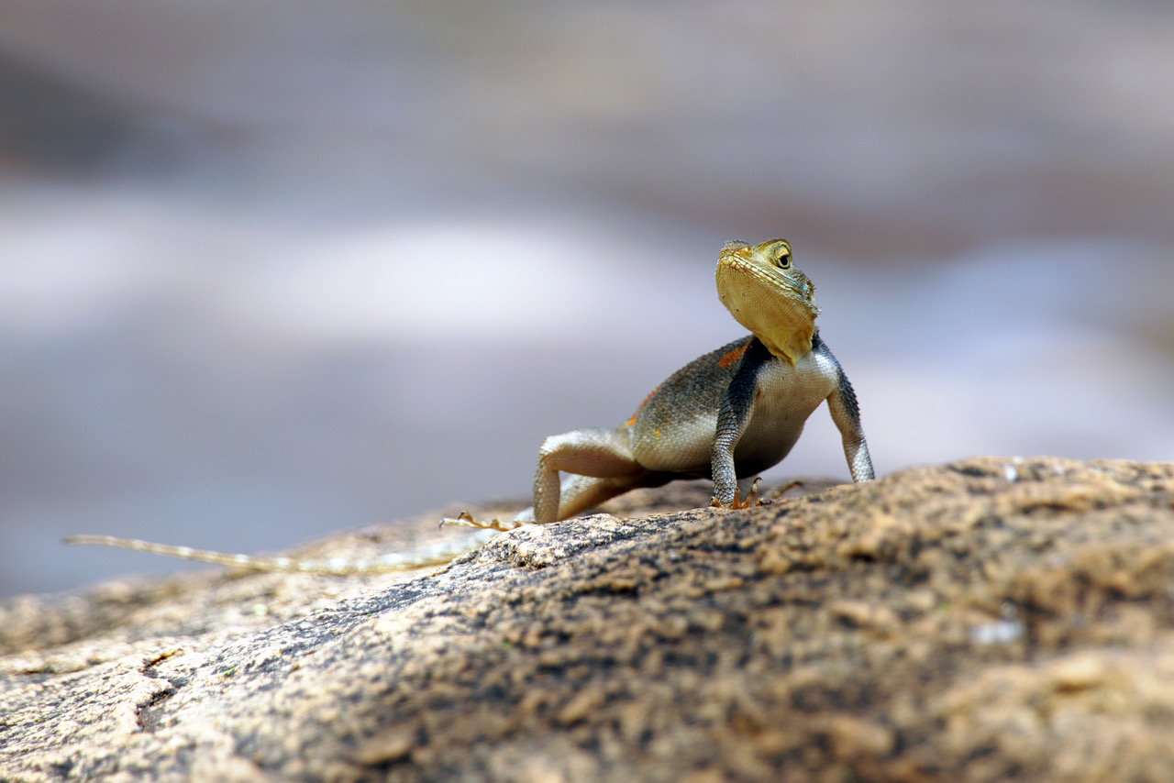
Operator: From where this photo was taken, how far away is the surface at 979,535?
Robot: 11.8 centimetres
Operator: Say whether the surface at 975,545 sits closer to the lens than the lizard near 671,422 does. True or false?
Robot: true
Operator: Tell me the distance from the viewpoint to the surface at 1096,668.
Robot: 10.1 centimetres
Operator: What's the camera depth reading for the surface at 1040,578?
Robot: 11.1 centimetres
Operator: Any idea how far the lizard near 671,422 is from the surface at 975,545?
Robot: 11.0 centimetres
